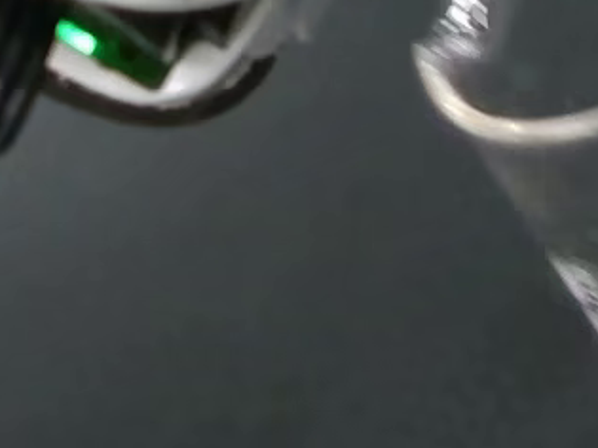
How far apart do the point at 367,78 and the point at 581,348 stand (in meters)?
0.16

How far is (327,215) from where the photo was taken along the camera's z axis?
35.4 cm

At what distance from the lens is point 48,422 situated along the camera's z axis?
1.201 ft

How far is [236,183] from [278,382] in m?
0.10

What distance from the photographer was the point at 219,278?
365 mm

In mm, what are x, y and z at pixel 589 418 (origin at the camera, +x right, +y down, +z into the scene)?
(63, 42, 250)

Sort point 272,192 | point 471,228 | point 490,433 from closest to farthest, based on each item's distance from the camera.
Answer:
point 490,433 → point 471,228 → point 272,192

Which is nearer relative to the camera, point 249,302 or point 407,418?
point 407,418

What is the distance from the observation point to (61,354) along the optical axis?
1.275 feet

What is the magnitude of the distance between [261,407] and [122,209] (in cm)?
14.2

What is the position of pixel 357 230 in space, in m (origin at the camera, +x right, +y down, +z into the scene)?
(0.017, 0.002, 0.341)

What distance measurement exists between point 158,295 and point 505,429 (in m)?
0.15

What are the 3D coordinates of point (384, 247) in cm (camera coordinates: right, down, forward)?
(2.4, 0.7, 32.9)

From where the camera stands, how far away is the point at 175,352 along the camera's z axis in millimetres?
352

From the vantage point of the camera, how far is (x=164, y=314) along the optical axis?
1.213ft

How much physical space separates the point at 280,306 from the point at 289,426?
0.05m

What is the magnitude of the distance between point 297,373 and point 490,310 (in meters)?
0.06

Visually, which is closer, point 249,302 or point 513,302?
point 513,302

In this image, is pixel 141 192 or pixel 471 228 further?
pixel 141 192

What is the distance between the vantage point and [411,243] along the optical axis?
32.3cm

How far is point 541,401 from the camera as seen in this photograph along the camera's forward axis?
260 mm

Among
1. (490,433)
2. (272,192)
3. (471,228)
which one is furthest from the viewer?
(272,192)

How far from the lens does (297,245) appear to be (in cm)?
35.3
